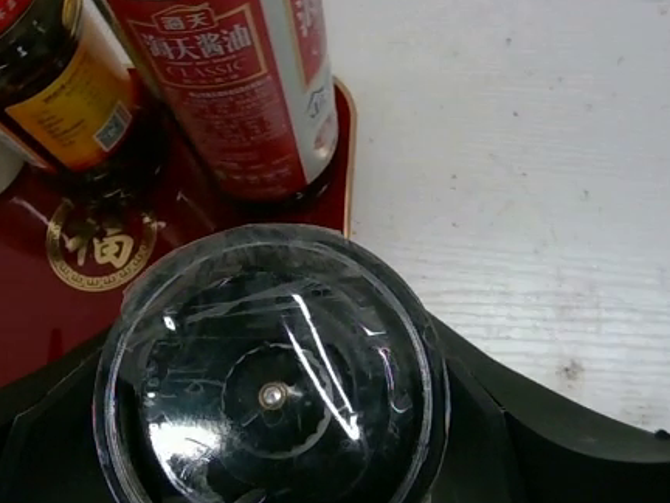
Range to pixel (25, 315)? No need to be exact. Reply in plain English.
I'd estimate 0.28 meters.

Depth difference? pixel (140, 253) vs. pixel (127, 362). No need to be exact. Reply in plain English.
Something like 0.17 meters.

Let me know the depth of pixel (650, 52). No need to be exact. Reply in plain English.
About 0.30 meters.

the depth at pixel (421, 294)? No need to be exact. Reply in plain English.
Around 0.27 meters.

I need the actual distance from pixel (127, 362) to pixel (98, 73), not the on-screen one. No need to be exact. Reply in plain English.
approx 0.15 meters

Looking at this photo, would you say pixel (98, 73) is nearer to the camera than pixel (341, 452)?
No.

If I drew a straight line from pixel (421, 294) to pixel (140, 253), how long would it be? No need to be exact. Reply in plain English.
Around 0.13 meters.

